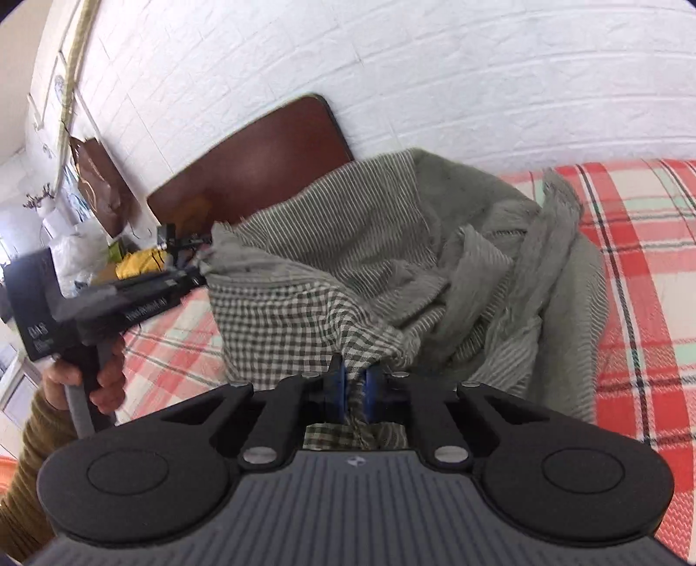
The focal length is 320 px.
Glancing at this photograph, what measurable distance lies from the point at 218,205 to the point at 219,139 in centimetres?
21.2

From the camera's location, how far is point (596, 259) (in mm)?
230

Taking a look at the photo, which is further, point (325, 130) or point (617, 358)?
point (325, 130)

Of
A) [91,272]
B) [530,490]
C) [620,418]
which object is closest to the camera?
[530,490]

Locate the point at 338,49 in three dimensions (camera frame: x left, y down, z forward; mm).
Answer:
(30, -408, 467)

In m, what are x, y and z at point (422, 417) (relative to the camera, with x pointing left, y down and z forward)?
(-0.016, 0.032, 0.072)

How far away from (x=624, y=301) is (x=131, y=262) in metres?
1.263

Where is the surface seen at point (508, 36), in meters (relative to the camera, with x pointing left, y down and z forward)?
(-0.232, -0.373, 0.349)

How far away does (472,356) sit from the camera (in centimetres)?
24.1

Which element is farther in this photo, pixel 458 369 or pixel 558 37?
pixel 558 37

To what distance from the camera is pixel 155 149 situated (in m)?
0.822

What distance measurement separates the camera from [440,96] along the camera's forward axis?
46.9cm

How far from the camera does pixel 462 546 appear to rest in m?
0.034

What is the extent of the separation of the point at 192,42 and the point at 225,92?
163 millimetres

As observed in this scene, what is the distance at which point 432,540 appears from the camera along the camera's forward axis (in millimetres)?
36

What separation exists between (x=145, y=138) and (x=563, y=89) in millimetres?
1088

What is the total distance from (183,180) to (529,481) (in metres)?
1.030

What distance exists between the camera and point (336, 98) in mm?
540

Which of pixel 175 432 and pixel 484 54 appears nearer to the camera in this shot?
pixel 175 432

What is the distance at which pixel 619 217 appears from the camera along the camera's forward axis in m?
0.291

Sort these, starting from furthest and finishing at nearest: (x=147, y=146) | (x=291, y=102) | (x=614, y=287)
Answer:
(x=147, y=146), (x=291, y=102), (x=614, y=287)

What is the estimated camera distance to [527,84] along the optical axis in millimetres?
391
